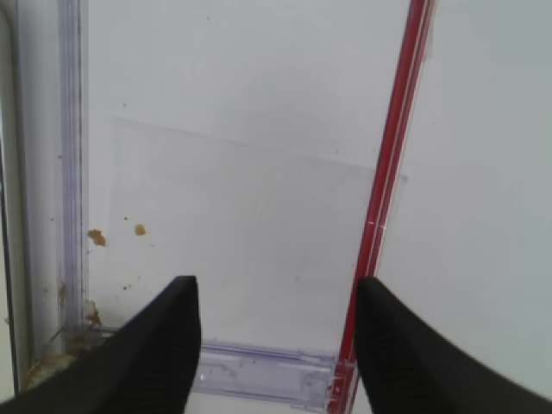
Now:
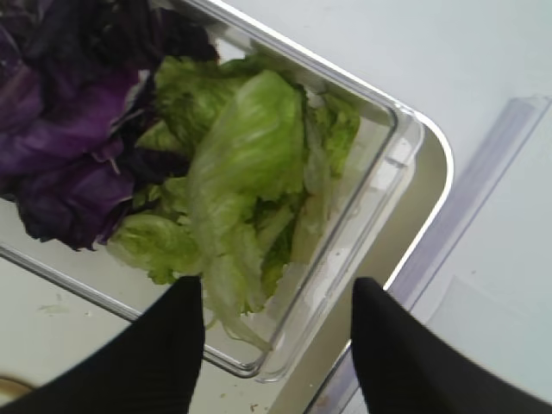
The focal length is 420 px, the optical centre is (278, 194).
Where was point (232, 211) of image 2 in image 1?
out of view
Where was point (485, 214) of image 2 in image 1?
[97, 38]
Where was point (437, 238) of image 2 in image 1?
[68, 83]
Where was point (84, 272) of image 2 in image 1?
out of view
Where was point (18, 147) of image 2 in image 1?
out of view
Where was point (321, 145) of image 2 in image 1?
out of view
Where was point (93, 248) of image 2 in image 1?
out of view
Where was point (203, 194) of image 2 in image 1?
out of view
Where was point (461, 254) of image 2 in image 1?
[100, 90]
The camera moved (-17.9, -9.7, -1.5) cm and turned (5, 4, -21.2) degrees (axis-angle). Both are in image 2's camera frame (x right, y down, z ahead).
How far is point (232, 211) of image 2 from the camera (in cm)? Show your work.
In image 1: out of view, so can't triangulate
Estimated depth ≈ 17.8 cm
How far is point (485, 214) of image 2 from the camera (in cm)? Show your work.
In image 1: (97, 38)
Lens distortion: small
Without the rotation = (97, 38) rotated by (-5, -4, 21.2) degrees = (131, 15)
Disparity in x = 131 - 485 = -354 px
Pixels from centre = 131 - 278 = -147 px
Depth = (focal length * move right - pixels from centre * move ahead) / disparity = (420 * (-17.9) - (-147) * (-1.5)) / (-354) = (-7518 - 220.5) / (-354) = -7738.5 / (-354) = 21.9 cm
